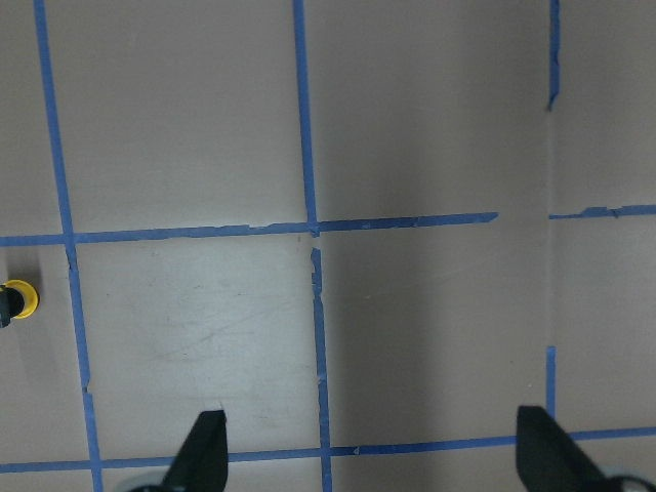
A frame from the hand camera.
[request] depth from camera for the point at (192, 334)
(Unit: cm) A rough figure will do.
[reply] 48 cm.
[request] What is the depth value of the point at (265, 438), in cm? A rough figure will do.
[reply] 50 cm.
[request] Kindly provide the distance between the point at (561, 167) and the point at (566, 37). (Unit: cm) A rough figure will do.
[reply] 12 cm.
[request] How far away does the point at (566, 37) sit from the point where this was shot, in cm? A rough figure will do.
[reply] 45 cm.
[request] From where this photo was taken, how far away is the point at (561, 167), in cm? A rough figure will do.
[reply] 47 cm.
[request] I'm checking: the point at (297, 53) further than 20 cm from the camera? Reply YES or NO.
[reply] YES.
